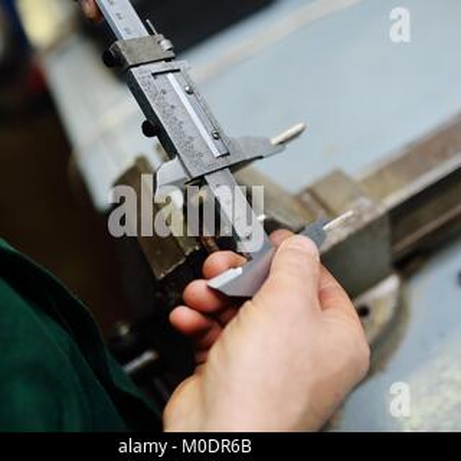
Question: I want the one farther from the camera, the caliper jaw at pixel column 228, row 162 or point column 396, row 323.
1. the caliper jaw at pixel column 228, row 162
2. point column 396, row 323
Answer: 2.

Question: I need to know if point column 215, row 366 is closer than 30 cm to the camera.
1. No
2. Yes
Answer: 1.

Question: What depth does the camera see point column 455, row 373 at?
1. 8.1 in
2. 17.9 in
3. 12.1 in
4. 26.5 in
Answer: 2.

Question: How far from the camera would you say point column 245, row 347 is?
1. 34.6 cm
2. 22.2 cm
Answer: 1.

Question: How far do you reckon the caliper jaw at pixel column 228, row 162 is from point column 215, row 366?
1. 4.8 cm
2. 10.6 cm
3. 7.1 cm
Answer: 2.

